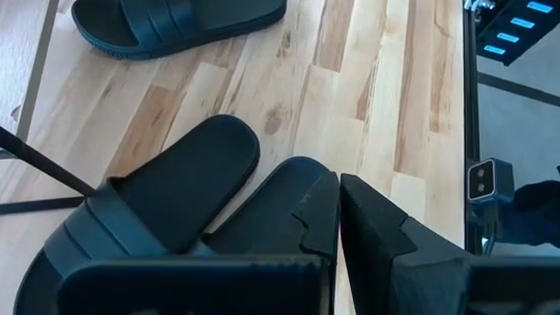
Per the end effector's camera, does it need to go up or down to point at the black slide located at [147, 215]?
down
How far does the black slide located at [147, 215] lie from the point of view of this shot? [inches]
11.5
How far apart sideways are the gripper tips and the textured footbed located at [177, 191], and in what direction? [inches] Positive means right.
-5.5
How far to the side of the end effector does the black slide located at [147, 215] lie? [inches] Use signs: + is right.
-6.1
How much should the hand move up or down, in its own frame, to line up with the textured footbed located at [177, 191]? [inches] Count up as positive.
-4.2
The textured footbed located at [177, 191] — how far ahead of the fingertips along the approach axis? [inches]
7.1
